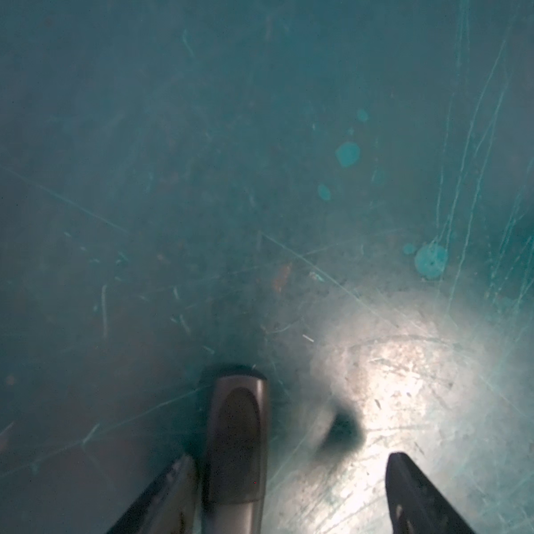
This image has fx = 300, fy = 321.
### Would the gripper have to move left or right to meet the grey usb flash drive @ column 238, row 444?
Left.

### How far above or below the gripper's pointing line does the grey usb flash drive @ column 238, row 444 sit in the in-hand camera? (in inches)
Up: 0.2 inches.

